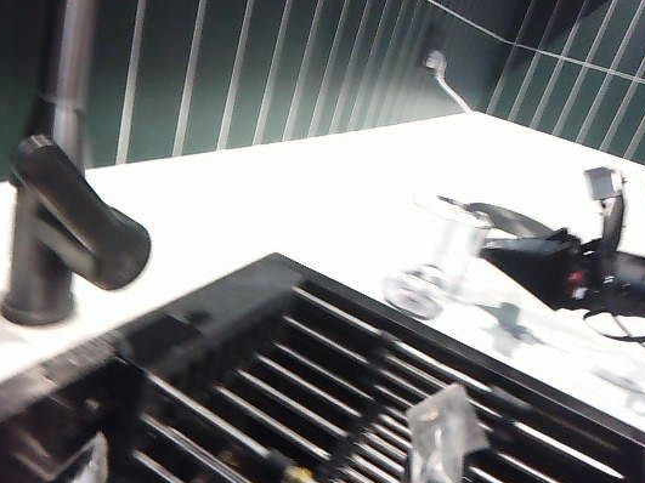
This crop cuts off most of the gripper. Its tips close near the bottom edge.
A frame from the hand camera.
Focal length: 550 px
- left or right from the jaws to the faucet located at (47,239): left
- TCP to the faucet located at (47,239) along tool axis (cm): 21.4
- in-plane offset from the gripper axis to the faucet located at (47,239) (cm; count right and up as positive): [-13.7, -6.8]
